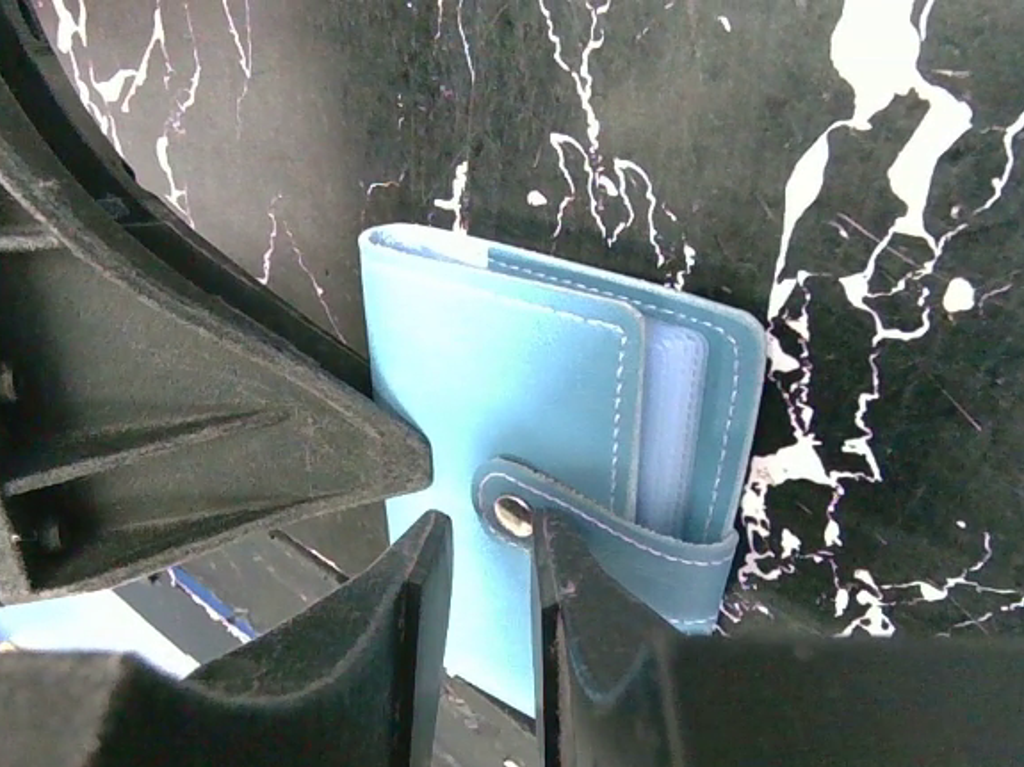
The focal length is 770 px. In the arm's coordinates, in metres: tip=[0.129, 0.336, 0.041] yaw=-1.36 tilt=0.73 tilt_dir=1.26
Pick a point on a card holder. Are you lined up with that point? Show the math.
Card holder: at (570, 374)
Spot straight below the gripper: (502, 514)
Error right in the picture ~ 0.013 m
Error up in the picture ~ 0.033 m
Picture right, in the arm's axes = (cos(yaw), sin(yaw)) = (cos(-1.36), sin(-1.36)) = (0.209, -0.978)
Picture up, in the arm's axes = (-sin(yaw), cos(yaw)) = (0.978, 0.209)
Move = error right * picture right + error up * picture up = 0.013 * (0.209, -0.978) + 0.033 * (0.978, 0.209) = (0.035, -0.006) m
Target = tip + move = (0.129, 0.336) + (0.035, -0.006) = (0.164, 0.330) m
Distance to move = sqrt(0.035**2 + (-0.006)**2) = 0.036 m
Lined up (within 0.02 m)? 0.036 >= 0.02, so no
